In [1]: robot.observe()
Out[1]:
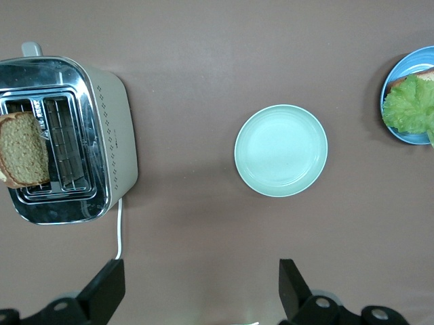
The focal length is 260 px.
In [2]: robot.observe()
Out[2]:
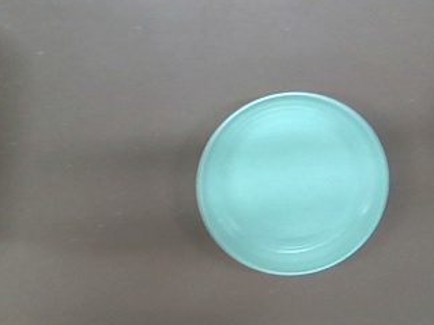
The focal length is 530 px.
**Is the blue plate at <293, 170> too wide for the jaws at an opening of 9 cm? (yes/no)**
Yes.

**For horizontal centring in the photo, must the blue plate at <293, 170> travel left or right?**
Left.

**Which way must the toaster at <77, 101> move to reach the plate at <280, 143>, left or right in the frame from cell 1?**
Right.

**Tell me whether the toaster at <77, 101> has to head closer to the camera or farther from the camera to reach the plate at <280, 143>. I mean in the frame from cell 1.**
Farther.

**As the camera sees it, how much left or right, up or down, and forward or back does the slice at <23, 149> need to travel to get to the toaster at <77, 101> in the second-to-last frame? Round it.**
Right by 8 cm / up by 7 cm / back by 0 cm.

